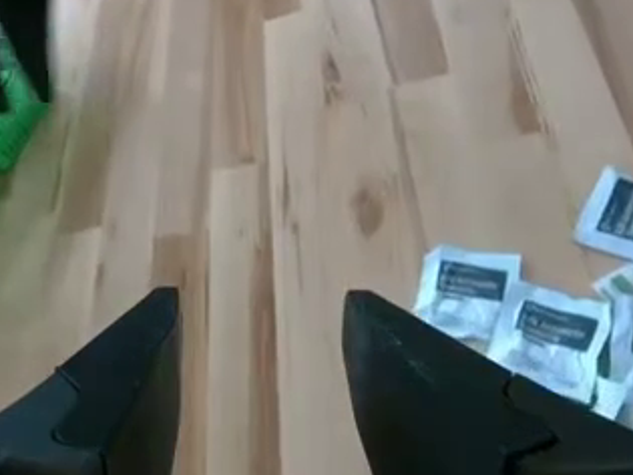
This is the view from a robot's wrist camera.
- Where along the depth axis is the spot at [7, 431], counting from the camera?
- Around 2.3 in.
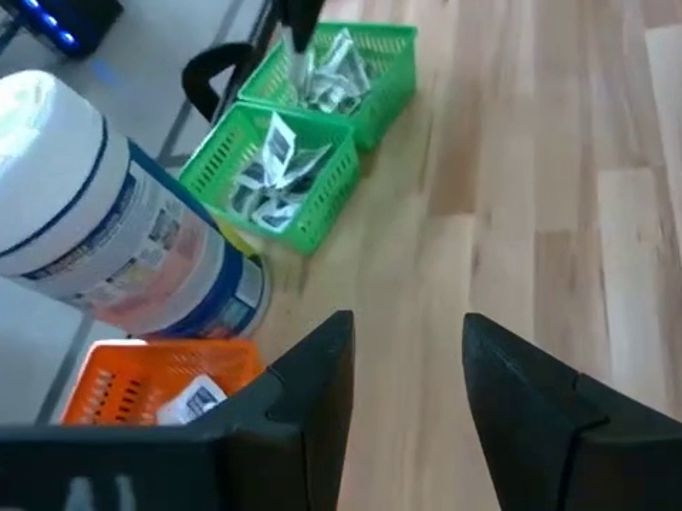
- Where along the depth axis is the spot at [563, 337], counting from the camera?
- Around 10.9 in.
